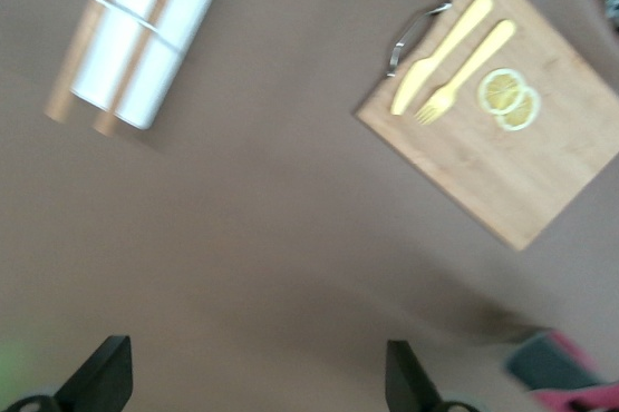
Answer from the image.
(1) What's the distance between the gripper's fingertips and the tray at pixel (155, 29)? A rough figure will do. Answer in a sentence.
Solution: That's about 37 centimetres.
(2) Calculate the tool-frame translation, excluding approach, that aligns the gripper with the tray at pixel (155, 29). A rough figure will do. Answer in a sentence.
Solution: It's 12 centimetres to the left and 21 centimetres up in the gripper's frame.
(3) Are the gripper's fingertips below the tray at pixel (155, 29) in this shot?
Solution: Yes.
